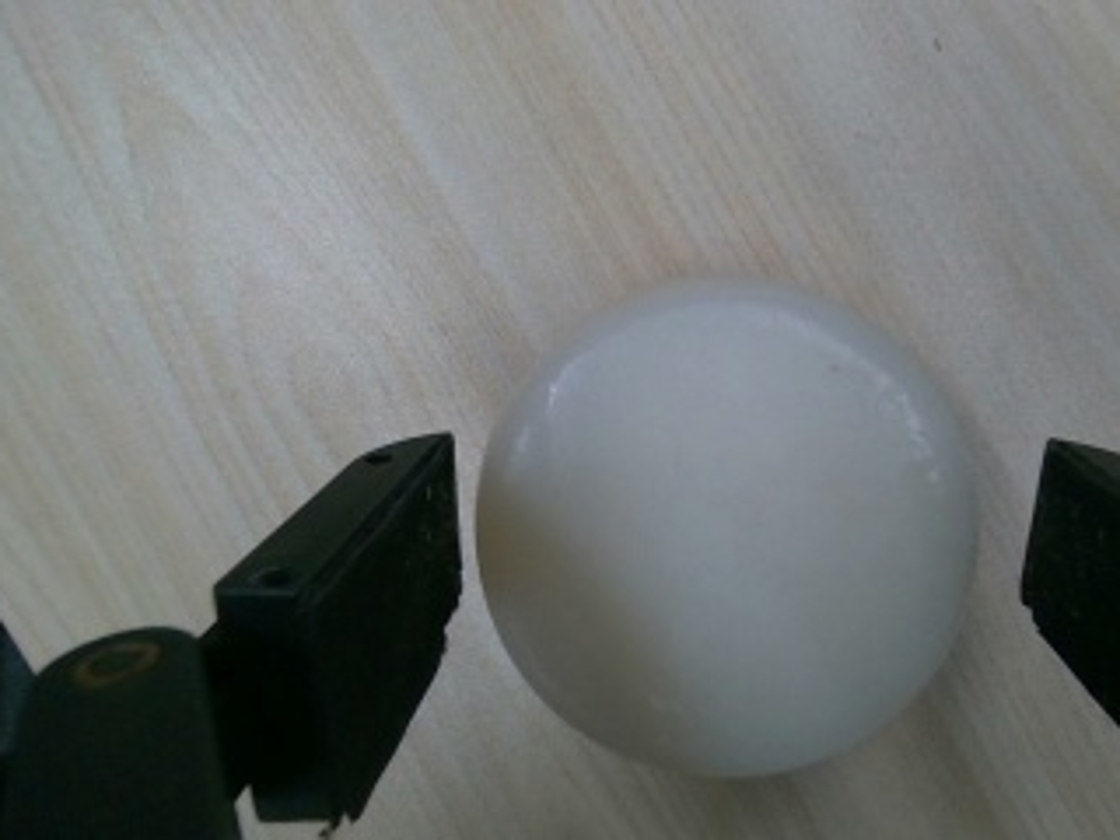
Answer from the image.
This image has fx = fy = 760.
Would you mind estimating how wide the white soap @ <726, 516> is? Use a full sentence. The true width of the white soap @ <726, 516> is 6.3 centimeters.
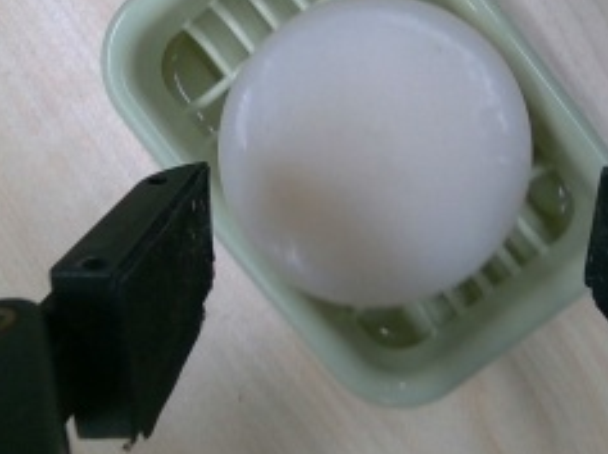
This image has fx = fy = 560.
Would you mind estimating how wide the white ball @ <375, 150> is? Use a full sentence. The true width of the white ball @ <375, 150> is 6.3 centimeters.
